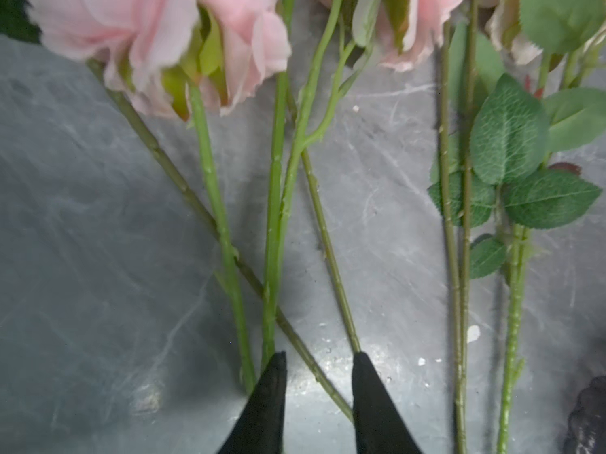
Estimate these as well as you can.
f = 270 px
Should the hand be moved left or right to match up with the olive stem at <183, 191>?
left
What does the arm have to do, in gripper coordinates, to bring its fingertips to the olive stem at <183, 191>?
5.7 cm to the left / 4.4 cm up / 4.7 cm forward.
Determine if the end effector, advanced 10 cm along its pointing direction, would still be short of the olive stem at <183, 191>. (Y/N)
N.
